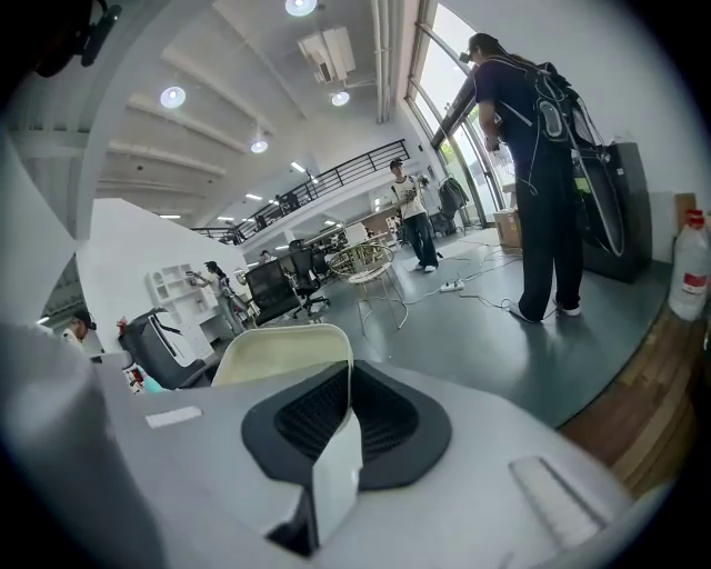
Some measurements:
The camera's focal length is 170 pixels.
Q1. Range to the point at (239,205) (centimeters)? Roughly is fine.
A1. 716 cm

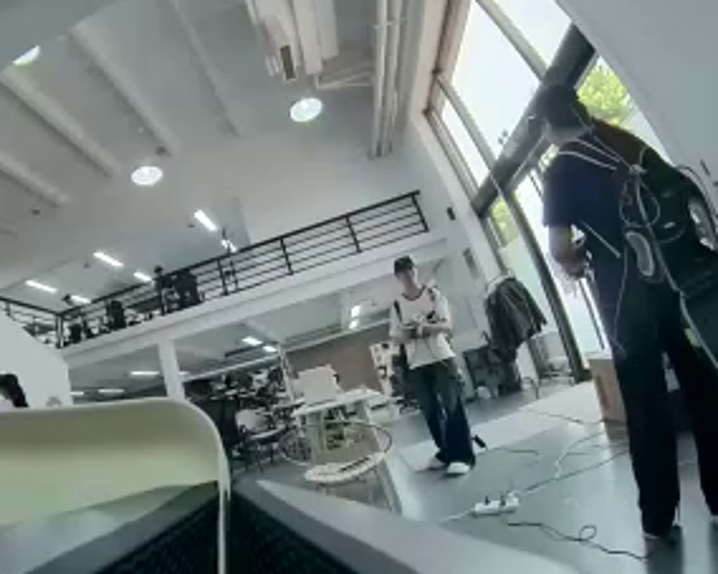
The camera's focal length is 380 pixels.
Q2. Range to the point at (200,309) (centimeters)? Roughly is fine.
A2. 602 cm

